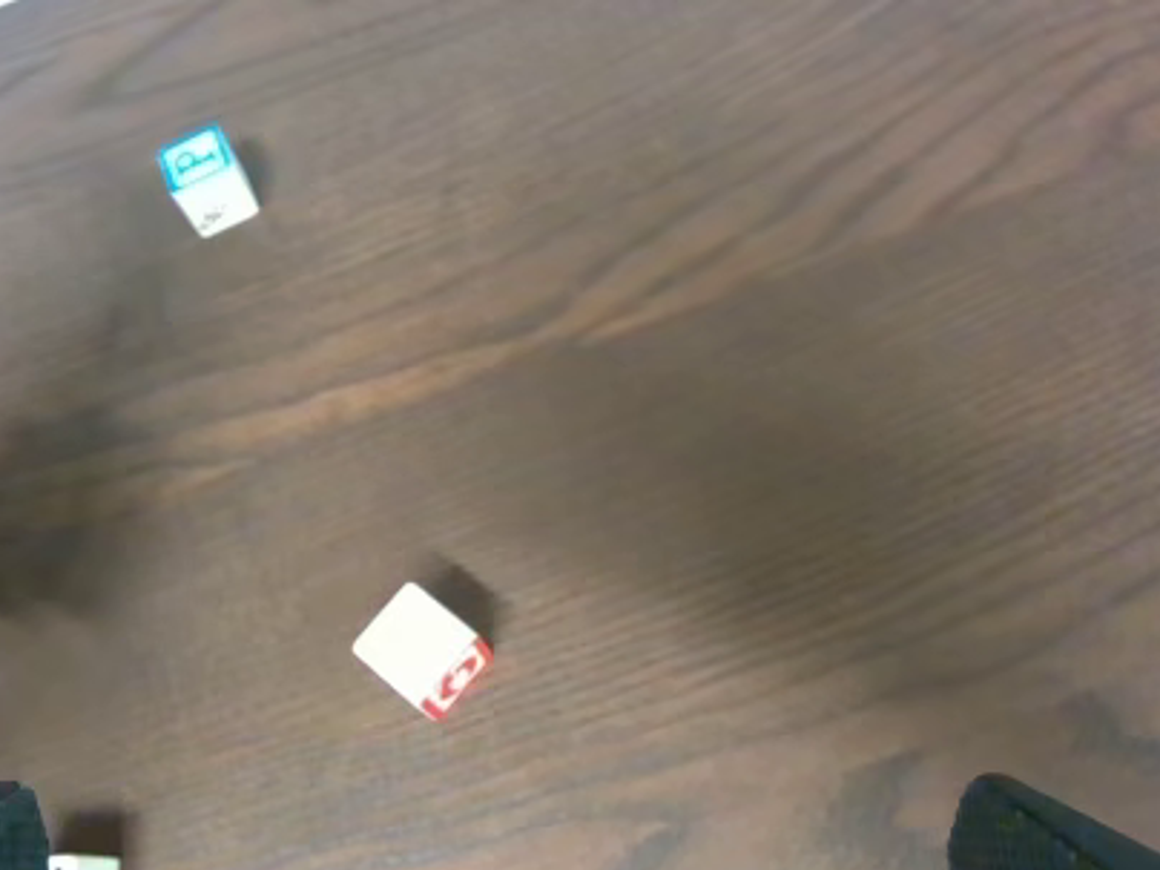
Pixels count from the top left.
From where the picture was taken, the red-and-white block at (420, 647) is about 30.0 cm away.
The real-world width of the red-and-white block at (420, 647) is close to 3.8 cm.
